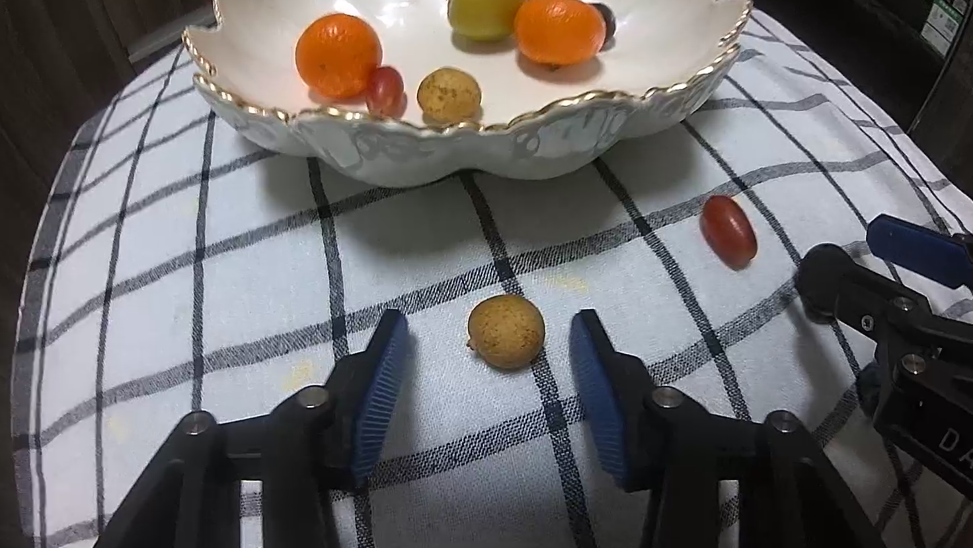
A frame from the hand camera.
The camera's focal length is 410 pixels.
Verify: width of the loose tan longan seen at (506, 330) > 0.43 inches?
yes

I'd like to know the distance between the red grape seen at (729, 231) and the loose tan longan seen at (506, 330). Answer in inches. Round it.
4 inches

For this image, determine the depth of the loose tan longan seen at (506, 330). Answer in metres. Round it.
0.11 metres

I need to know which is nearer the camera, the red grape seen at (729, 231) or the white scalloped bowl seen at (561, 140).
the white scalloped bowl

